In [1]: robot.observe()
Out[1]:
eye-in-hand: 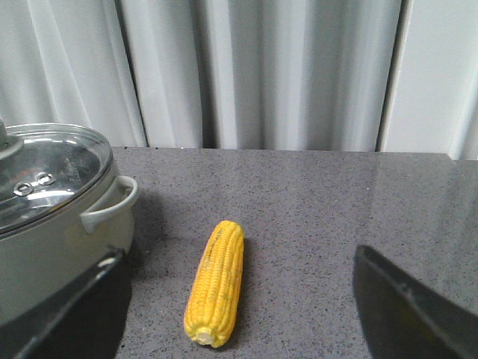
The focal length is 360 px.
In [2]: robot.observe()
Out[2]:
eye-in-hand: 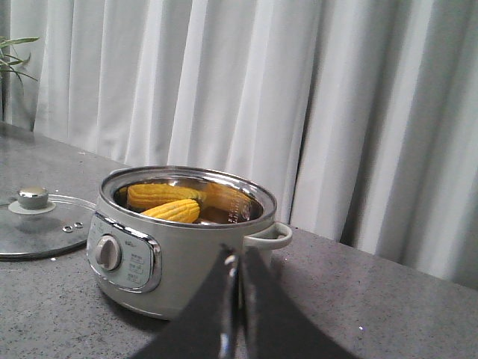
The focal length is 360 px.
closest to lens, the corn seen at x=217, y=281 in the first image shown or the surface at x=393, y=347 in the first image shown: the surface at x=393, y=347 in the first image shown
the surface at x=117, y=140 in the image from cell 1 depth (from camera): 75.5cm
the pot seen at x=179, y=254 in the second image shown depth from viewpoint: 39.7cm
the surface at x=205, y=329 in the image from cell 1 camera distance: 34.0cm
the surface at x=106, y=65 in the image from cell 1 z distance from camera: 66.6cm
